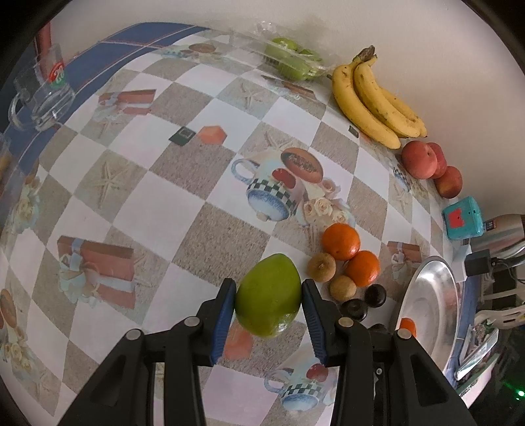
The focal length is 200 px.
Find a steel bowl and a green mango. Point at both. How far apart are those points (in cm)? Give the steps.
Steel bowl: at (426, 295), depth ~ 23.1 cm
Green mango: at (268, 296), depth ~ 10.4 cm
Difference in the image plane ~ 26.1 cm
Depth difference = 23.1 - 10.4 = 12.7 cm
Straight-line distance = sqrt(difference in the image plane**2 + depth difference**2) = sqrt(26.1**2 + 12.7**2) = 29.0 cm
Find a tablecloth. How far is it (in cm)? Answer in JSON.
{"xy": [137, 210], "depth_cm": 14.8}
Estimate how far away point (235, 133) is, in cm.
19.6
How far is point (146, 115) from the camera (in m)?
0.170
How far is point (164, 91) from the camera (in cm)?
18.2
